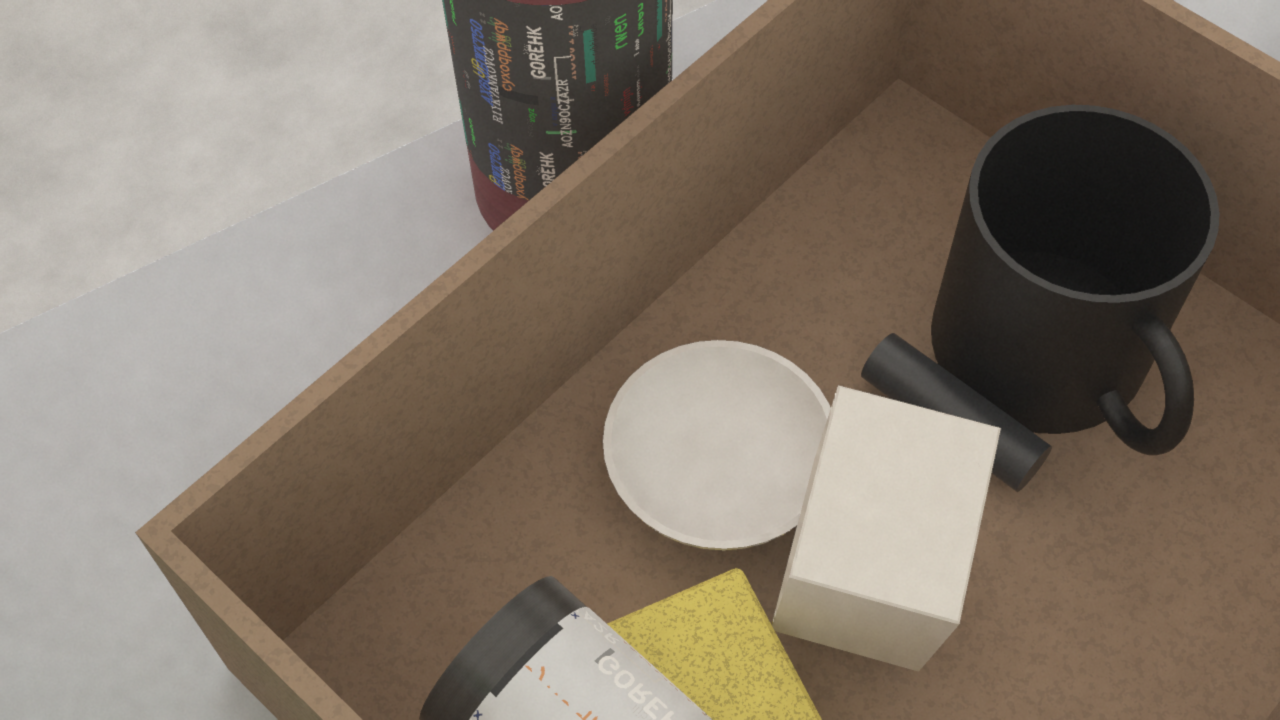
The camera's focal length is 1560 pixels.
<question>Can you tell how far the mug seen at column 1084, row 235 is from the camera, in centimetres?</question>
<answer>Looks like 64.8 cm.</answer>
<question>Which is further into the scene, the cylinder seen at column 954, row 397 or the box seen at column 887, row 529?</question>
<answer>My answer is the cylinder.</answer>
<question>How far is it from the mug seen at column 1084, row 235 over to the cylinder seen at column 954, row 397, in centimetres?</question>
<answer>It's about 9.9 cm.</answer>
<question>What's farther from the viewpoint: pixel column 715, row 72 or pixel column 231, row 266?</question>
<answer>Pixel column 231, row 266 is further.</answer>
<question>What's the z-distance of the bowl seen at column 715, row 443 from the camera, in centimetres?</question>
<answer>Close to 62.0 cm.</answer>
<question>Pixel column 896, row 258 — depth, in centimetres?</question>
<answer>Depth: 67.0 cm.</answer>
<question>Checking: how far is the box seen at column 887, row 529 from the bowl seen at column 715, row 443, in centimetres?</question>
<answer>About 13.3 cm apart.</answer>
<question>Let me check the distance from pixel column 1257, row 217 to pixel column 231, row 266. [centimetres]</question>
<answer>About 42.5 cm.</answer>
